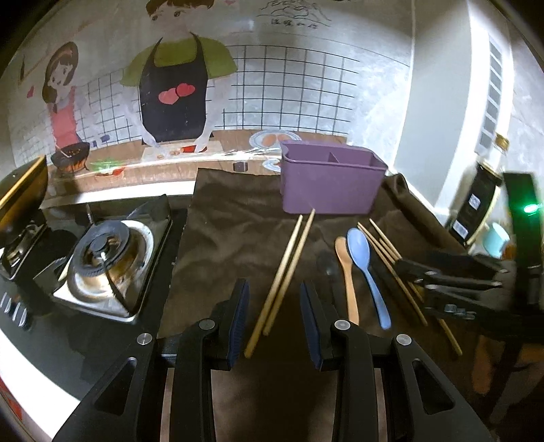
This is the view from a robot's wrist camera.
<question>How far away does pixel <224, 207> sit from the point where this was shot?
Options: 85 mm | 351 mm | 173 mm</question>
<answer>351 mm</answer>
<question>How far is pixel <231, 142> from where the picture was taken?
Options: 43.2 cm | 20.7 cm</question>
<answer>43.2 cm</answer>
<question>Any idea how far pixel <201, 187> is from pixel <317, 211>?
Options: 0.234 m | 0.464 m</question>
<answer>0.234 m</answer>
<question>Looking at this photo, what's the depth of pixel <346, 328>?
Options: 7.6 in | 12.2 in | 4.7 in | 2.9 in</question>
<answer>2.9 in</answer>
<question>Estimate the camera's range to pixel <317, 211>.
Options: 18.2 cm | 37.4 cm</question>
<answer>37.4 cm</answer>
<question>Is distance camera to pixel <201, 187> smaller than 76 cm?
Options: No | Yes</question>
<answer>Yes</answer>
